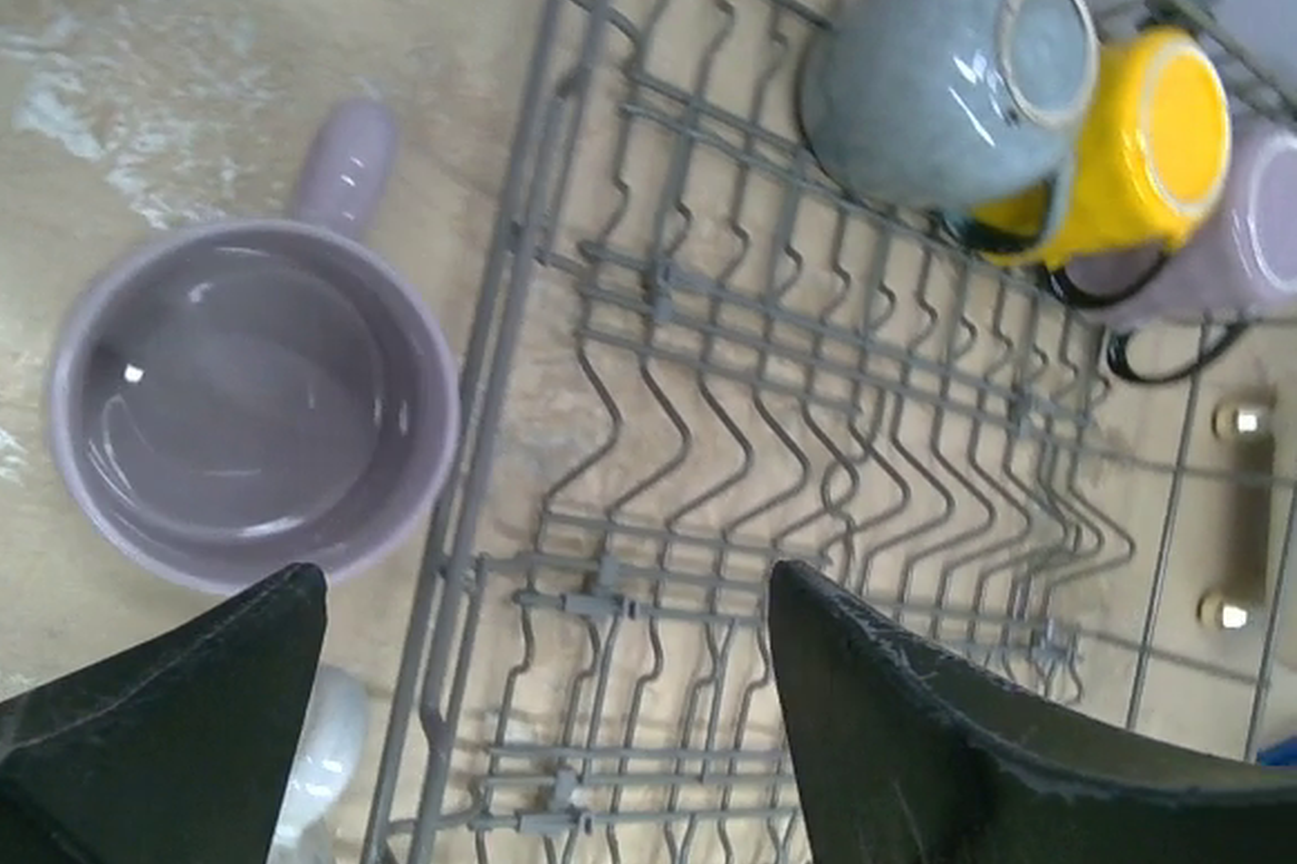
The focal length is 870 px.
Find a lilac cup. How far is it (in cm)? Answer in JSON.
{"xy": [248, 405], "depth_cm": 27.7}
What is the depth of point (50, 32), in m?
0.246
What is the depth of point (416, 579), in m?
0.311
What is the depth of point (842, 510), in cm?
40.5
